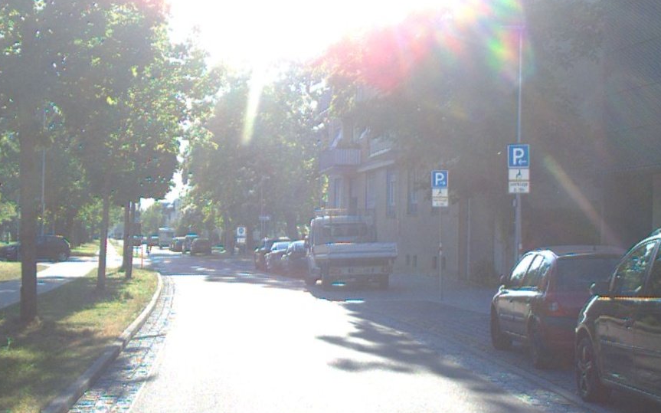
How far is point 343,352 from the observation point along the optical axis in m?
17.2

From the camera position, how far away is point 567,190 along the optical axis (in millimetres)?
44267

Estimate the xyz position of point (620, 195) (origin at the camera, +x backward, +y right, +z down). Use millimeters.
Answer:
(-35831, 8331, -317)

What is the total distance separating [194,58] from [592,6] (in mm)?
18310

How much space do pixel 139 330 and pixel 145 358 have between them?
3347 mm

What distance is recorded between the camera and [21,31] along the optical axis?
1832 cm

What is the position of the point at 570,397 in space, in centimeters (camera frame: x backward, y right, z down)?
(-1310, 252, 192)

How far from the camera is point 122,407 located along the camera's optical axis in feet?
39.7

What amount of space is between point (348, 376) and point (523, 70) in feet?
74.4

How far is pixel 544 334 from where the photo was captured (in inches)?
585

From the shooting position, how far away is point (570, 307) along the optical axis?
14.8m

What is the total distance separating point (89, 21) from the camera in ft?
64.3

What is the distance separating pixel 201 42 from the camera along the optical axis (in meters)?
29.0

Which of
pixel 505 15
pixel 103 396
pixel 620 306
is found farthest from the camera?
pixel 505 15

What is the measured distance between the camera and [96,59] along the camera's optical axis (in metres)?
17.0

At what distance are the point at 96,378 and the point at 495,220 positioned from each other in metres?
27.4

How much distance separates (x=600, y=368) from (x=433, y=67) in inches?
982

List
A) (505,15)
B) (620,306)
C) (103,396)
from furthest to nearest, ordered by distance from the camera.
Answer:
(505,15) > (103,396) > (620,306)

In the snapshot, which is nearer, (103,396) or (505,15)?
(103,396)

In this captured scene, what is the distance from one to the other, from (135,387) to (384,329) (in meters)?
8.30

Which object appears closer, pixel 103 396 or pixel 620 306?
pixel 620 306

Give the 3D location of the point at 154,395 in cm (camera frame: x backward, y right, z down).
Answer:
(-1278, -184, 188)
